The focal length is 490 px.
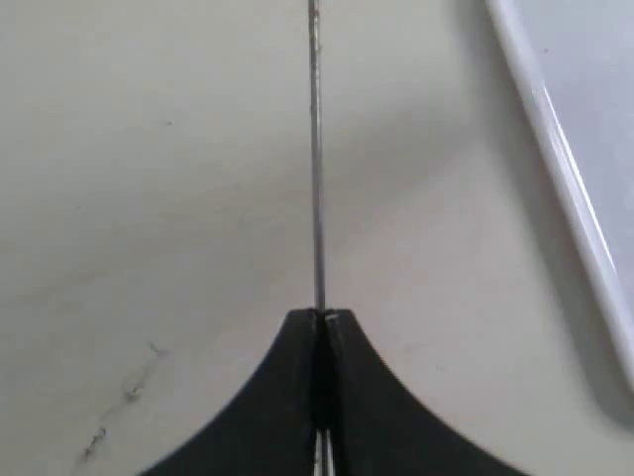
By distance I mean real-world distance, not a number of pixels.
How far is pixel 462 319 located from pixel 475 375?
26 mm

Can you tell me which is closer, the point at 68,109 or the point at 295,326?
the point at 295,326

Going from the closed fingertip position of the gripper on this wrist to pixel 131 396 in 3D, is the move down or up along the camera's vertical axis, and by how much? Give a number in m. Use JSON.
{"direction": "down", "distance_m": 0.048}

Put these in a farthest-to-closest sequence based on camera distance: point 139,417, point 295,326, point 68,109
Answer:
point 68,109, point 139,417, point 295,326

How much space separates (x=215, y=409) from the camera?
22.1 cm

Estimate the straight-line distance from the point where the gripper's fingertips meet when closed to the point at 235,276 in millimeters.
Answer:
119

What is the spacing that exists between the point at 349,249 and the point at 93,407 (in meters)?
0.14

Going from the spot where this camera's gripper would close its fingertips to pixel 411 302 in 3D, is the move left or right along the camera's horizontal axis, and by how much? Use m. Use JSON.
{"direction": "right", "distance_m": 0.045}

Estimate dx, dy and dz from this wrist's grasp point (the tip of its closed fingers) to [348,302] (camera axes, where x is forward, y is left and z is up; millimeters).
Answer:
(114, -14, -10)

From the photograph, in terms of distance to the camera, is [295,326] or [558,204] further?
[558,204]

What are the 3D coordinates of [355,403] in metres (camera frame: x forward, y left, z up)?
(0.077, -0.006, -0.029)

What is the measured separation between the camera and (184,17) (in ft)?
0.82

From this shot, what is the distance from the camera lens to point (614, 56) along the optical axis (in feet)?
0.87

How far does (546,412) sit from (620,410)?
0.04 metres

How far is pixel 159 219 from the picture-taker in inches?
9.17

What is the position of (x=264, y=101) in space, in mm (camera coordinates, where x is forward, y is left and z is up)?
(247, 25, 58)

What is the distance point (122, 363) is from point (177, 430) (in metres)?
0.04

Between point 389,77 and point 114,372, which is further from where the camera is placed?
point 389,77

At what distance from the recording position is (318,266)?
23.3 centimetres

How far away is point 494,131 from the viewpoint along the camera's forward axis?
0.25 meters

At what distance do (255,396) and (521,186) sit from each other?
0.21 metres

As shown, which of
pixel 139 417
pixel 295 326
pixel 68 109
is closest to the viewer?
pixel 295 326

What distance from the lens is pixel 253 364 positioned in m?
0.23

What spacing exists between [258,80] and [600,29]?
188 millimetres

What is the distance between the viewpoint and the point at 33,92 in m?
0.24

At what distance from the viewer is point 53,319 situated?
22.2cm

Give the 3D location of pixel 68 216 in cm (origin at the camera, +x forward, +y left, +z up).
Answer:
(23.0, 11.5, 0.0)
